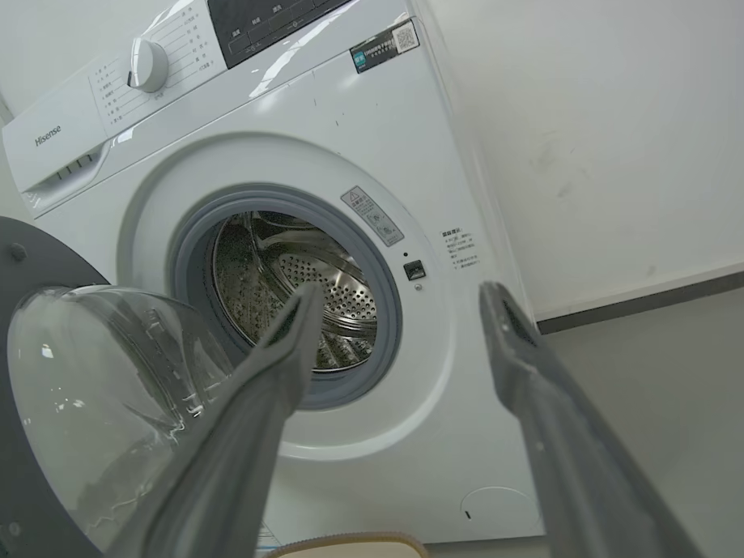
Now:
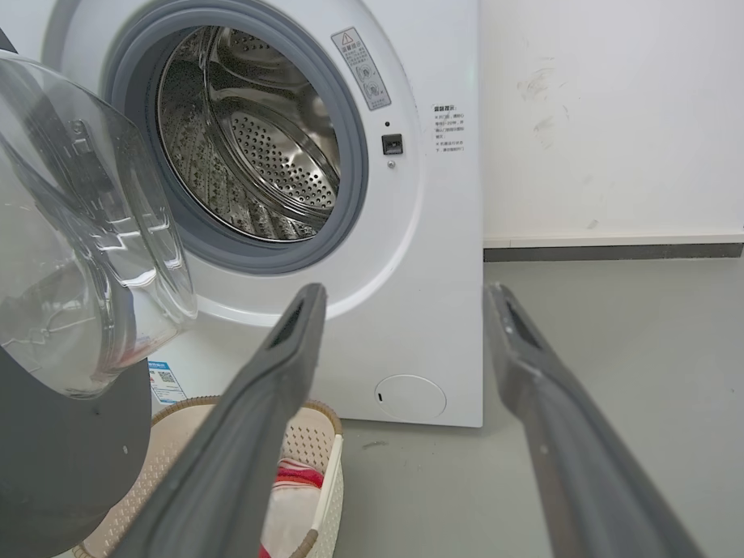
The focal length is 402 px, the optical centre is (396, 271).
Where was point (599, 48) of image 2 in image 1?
[597, 109]
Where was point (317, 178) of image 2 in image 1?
[363, 294]
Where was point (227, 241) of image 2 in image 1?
hidden
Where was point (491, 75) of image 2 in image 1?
[501, 162]
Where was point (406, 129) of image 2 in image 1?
[423, 255]
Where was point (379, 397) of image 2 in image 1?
[467, 515]
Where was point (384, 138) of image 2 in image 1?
[405, 266]
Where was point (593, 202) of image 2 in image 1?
[642, 249]
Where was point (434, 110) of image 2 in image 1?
[443, 236]
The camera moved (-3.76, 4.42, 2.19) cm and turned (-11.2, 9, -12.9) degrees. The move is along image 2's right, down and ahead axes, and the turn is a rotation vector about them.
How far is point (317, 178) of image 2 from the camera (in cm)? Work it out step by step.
In image 1: (363, 294)
Lens distortion: small
Without the rotation = (363, 294) rotated by (11.2, -9, 12.9) degrees = (302, 200)
Parallax in y = 200 - 178 = 22 px
Pixels from centre = 200 - 271 = -71 px
Depth = (focal length * move down - pixels from centre * move ahead) / parallax = (402 * 4.42 - (-71) * 2.19) / 22 = (1776.84 - (-155.49)) / 22 = 1932.33 / 22 = 87.8 cm
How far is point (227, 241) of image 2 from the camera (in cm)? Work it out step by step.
In image 1: hidden, so can't triangulate
Depth: about 59.1 cm
